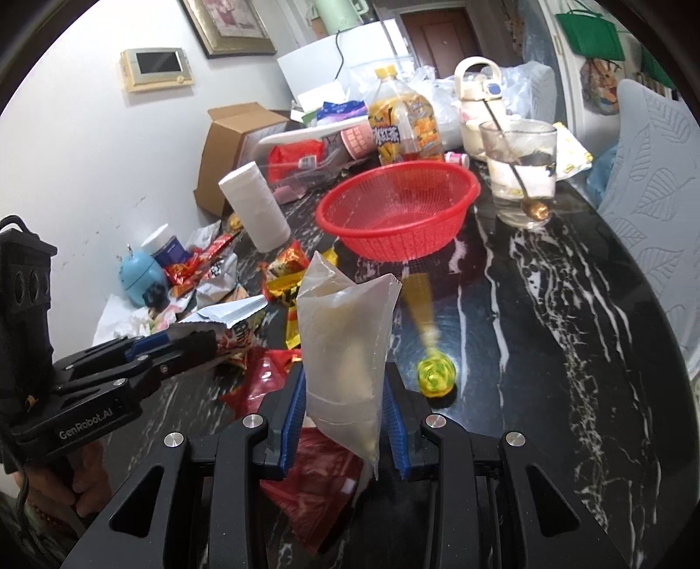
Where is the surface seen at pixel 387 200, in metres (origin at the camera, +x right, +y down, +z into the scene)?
(0.058, -0.135, 0.349)

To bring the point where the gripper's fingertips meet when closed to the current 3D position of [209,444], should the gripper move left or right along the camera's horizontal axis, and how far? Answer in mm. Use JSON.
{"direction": "left", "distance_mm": 44}

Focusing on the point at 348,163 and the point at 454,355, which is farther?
the point at 348,163

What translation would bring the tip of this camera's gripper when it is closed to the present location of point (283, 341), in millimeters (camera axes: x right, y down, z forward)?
(-59, 4, 119)

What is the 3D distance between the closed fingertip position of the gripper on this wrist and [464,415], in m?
0.084

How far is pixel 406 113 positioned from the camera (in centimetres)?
29.1

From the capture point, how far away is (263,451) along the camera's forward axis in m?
0.069

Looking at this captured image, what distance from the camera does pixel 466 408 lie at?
14.8 centimetres

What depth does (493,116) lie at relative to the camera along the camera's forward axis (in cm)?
21.8

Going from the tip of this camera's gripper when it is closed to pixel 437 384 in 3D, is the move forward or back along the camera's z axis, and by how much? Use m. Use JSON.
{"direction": "forward", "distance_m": 0.025}

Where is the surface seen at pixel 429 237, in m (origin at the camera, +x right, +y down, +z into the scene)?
(0.075, -0.055, 0.226)

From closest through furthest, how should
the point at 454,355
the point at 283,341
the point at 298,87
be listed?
the point at 454,355 → the point at 283,341 → the point at 298,87

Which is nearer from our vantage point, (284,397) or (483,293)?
(284,397)

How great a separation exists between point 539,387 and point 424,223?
0.496ft

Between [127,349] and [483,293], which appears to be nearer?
[127,349]

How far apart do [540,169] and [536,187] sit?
0.83 inches

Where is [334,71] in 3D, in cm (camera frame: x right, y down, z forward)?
(-4.1, -88.6, 77.3)

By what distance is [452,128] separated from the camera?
1.340ft

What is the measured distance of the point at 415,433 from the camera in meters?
0.072

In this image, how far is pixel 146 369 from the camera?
110 mm

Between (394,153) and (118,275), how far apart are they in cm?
55.2

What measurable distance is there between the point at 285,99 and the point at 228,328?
123.9 centimetres

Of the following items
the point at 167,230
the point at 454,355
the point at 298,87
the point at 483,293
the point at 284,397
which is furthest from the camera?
the point at 298,87

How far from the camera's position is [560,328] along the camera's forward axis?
155 millimetres

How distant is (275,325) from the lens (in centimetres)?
27.0

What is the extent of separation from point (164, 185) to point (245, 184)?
0.354 metres

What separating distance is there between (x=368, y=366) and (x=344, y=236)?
0.555 feet
